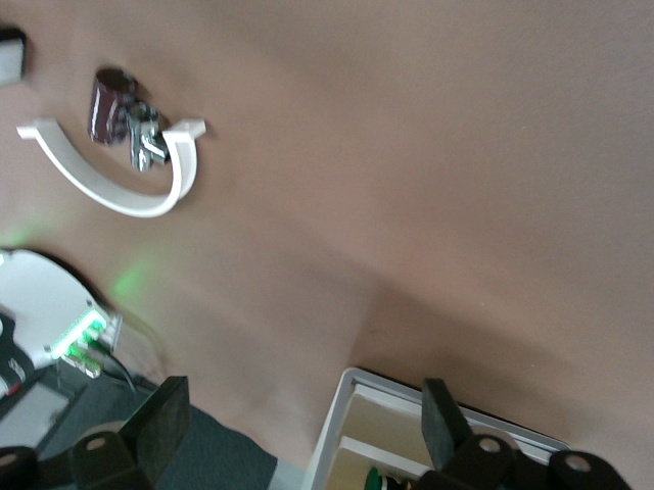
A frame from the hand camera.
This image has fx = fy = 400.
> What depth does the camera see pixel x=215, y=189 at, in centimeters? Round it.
37
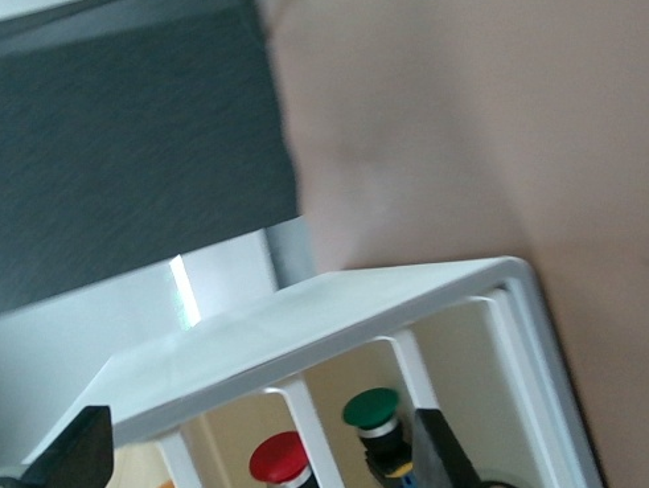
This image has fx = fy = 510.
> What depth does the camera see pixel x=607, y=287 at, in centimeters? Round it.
26
